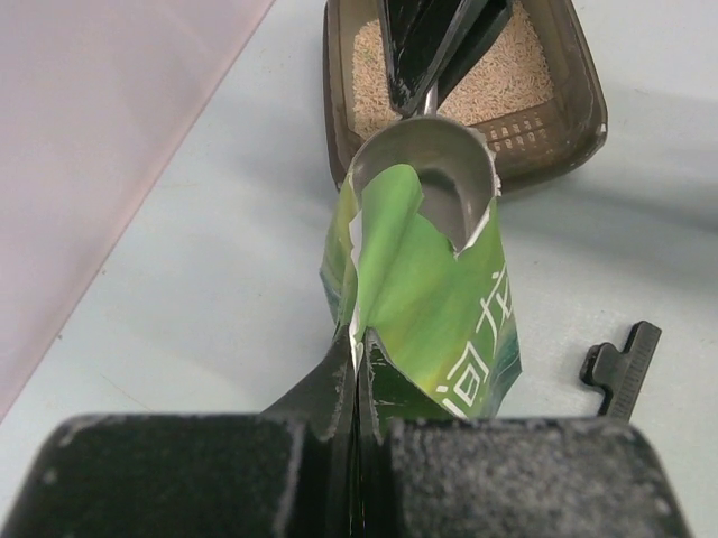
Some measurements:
1. Estimate how far the spot at pixel [506, 146] lies from the spot at pixel [595, 382] in the physical scene. [centimetres] Spell it out.
Twenty-one centimetres
2. Along the viewing direction, how far away is the spot at pixel [479, 327]? [centimetres] Spell it out.
Twenty-two centimetres
3. Please report the distance between the lens and the spot at pixel [55, 367]. [centimetres] Spell it out.
Fifty-two centimetres
4. I'd like the distance from the camera to the spot at pixel [301, 219]. [centimetres] Spell it out.
Fifty-one centimetres
5. Would you say the spot at pixel [506, 146] lies more than 23 centimetres from where the camera is?
Yes
6. How far off is the spot at pixel [624, 378] from whoever took this picture? [centimetres] Spell it out.
Thirty-five centimetres
7. From the camera, how far is the spot at pixel [499, 358]? [centimetres] Spell it out.
Twenty-five centimetres
